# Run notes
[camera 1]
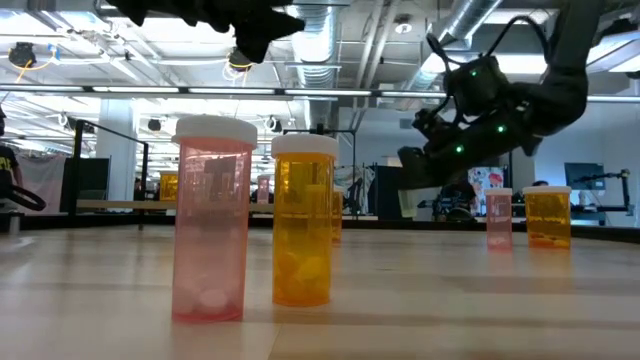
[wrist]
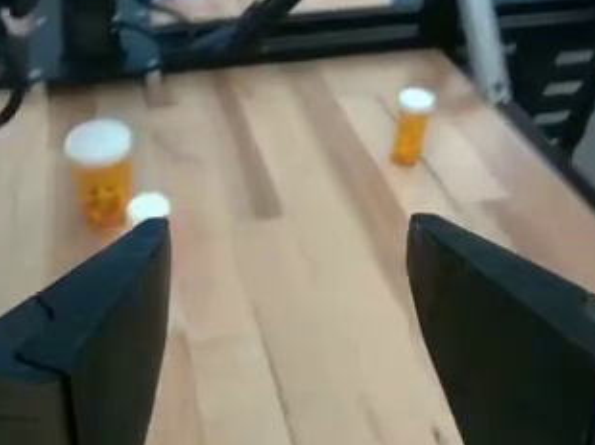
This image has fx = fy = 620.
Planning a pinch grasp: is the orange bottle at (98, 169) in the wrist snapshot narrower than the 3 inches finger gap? yes
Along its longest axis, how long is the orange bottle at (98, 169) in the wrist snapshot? 3.4 inches
